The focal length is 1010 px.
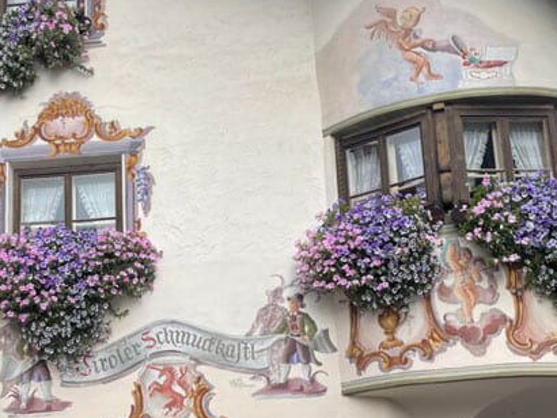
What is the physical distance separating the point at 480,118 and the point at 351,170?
1262 millimetres

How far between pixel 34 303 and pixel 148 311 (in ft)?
3.60

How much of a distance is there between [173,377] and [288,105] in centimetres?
299

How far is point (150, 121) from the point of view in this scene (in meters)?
10.4

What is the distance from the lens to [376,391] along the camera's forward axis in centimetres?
918

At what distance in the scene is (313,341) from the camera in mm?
9548

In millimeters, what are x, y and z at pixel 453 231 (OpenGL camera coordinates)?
(1533, -213, -9320)

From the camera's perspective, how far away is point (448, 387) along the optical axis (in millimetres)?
9109

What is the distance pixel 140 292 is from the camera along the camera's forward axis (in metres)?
9.60

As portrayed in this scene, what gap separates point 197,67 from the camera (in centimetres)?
1059

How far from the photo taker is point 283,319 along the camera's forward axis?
31.6ft

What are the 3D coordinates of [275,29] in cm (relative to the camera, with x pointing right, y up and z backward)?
(-6, 184, -1073)

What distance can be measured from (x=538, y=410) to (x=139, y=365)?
3.85m

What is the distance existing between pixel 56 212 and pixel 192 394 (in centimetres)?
239

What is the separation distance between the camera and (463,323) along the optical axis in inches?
357

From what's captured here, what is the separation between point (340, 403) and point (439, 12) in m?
3.81

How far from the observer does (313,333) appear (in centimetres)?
957

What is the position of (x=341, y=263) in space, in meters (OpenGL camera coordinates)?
(0.55, -0.50, -9.17)
